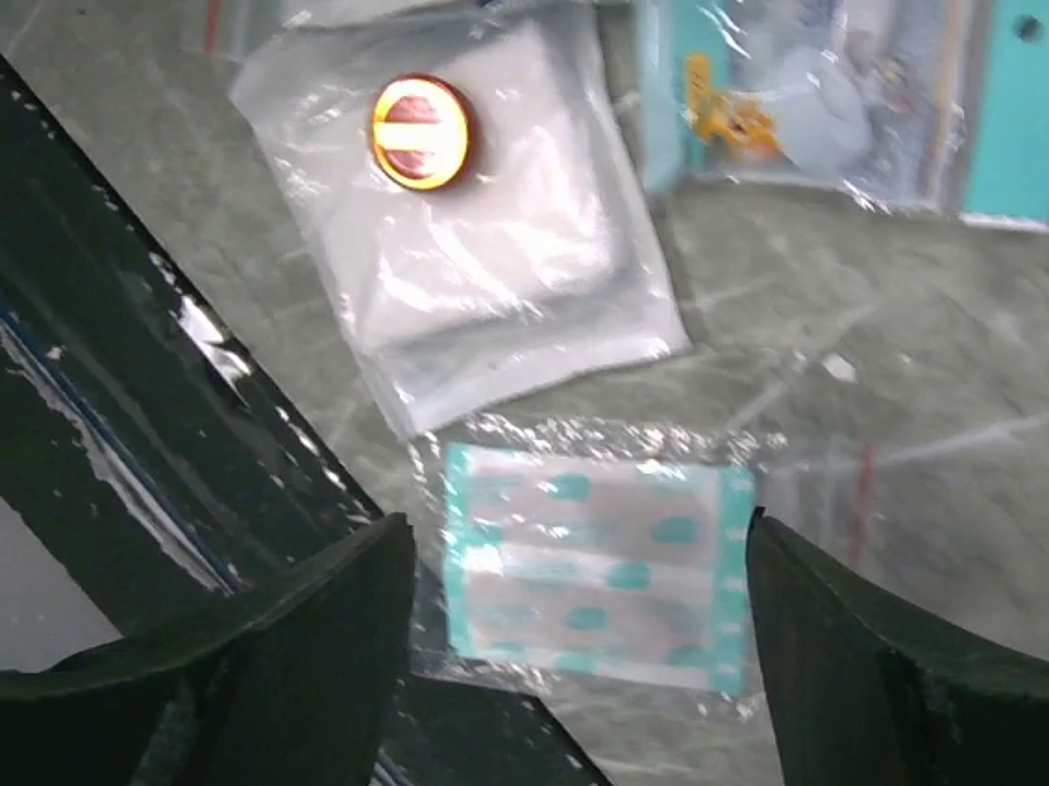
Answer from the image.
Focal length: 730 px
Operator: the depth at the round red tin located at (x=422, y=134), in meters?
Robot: 0.168 m
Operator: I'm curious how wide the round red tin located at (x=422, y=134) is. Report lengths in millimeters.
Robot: 25 mm
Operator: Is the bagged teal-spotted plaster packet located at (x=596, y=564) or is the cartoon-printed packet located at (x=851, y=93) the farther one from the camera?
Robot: The bagged teal-spotted plaster packet
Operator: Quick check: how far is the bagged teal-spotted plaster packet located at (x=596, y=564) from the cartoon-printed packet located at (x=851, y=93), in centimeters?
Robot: 13.3 cm
